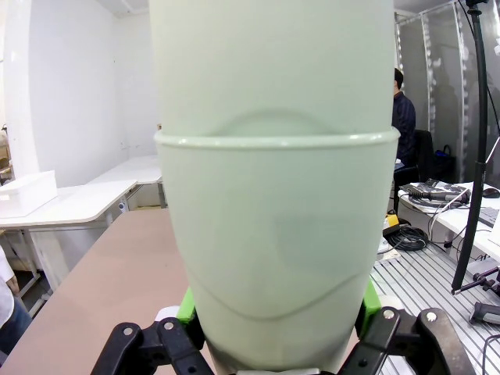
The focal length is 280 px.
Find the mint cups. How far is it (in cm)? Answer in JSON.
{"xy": [273, 196], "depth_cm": 6.3}
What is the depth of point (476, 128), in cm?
220.6
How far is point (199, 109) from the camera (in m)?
0.062
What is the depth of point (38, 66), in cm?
145.3
